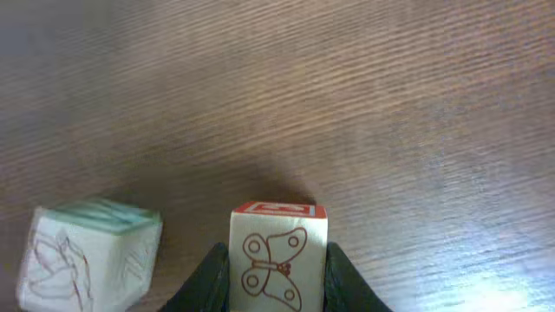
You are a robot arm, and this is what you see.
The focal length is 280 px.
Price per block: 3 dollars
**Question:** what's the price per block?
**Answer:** Each block costs 3 dollars.

**Question:** Along the viewing direction, how far away is the green block near (87, 251)? Round it. Write numbers in words.
**Answer:** nine centimetres

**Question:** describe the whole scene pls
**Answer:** The camera looks down at a brown wood-grain surface with a bright glare in the lower right corner. Two small blocks with butterfly outlines on white faces sit near the bottom, one with a red side between the dark gripper fingers and one with a green side off to the left. The rest of the surface is clear.

**Question:** Tell me how far it is between the green block near (87, 251) and the point at (229, 150). Round it. Write numbers in words.
**Answer:** six centimetres

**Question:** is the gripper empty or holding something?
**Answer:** holding something

**Question:** how far away is the point at (528, 157) from the camera in this shot
Round it. Write numbers in words.
**Answer:** twelve centimetres

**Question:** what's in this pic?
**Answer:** A dark gripper is at a small white block with a butterfly outline and a red edge, with a similar green-edged block to the left on a brown wood-grain surface.

**Question:** which is deeper the butterfly block near (277, 251) or the point at (366, 27)
**Answer:** the point at (366, 27)

